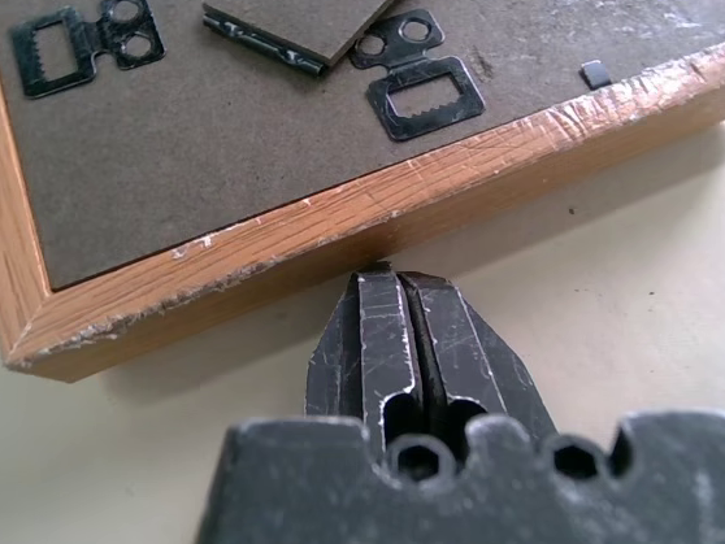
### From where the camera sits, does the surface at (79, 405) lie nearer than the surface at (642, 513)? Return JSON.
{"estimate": false}

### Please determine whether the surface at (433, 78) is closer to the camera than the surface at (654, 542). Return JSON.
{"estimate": false}

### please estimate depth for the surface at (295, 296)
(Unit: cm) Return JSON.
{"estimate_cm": 10.7}

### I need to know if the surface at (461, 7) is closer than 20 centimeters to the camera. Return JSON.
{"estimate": true}

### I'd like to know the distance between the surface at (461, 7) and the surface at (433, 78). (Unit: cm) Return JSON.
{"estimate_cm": 2.0}

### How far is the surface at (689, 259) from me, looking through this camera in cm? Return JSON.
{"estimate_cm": 11.5}

